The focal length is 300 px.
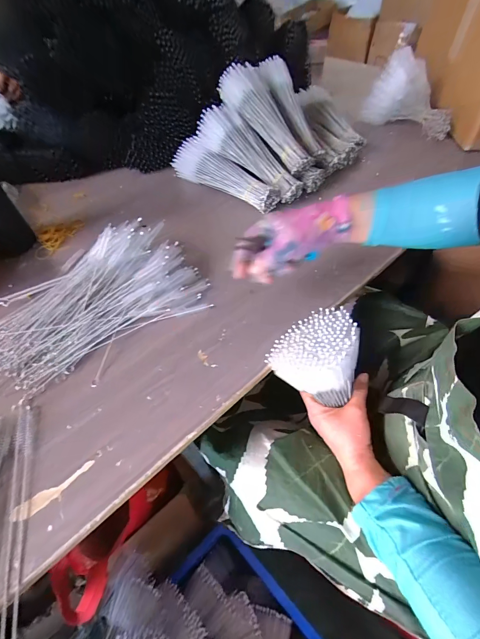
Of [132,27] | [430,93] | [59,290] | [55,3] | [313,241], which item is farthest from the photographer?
[430,93]

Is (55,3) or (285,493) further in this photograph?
(55,3)

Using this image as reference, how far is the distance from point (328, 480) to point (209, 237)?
1.469ft

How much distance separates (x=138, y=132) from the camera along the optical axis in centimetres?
64.9

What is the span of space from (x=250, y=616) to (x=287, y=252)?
663 mm

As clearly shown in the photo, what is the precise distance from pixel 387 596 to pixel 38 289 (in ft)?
1.936

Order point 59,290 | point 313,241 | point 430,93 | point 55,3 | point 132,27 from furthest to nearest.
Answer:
1. point 430,93
2. point 132,27
3. point 55,3
4. point 59,290
5. point 313,241

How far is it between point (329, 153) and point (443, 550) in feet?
2.159

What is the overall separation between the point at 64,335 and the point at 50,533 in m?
0.223

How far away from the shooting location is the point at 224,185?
0.611 metres

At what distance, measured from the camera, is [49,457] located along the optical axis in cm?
33.3

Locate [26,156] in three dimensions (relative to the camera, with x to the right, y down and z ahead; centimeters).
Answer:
(-46.0, -35.4, 65.2)

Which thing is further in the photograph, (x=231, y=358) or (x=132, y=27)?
(x=132, y=27)

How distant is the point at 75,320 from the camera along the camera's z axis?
16.33 inches

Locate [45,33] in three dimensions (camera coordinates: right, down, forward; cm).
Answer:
(-37.8, -55.7, 58.0)

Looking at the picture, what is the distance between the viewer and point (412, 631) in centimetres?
30.3

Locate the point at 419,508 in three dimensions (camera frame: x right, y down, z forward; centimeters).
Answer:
(18.6, 19.5, 31.3)

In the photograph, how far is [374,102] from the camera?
29.47 inches

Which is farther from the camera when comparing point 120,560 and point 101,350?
point 120,560

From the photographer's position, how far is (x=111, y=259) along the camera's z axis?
1.491 feet

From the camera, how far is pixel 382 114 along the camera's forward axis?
0.774 m

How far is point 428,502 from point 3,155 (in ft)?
3.070

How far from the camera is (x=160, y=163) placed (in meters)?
0.707
